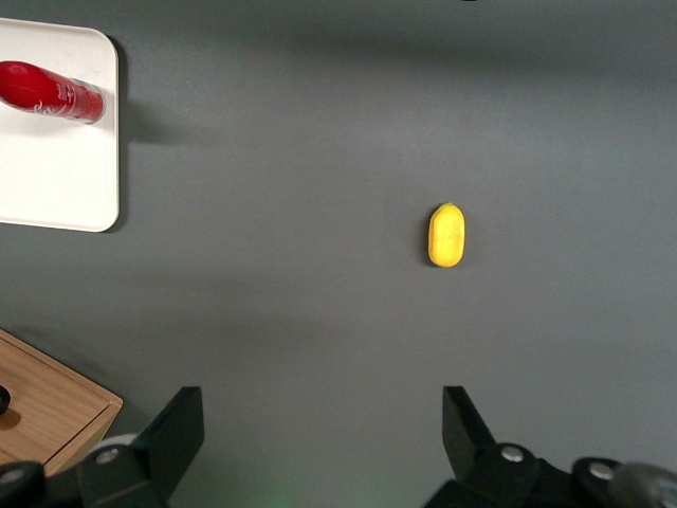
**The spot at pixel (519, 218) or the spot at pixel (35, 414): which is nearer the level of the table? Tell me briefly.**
The spot at pixel (519, 218) is lower.

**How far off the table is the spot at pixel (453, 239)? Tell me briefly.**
Its height is 4.8 cm.

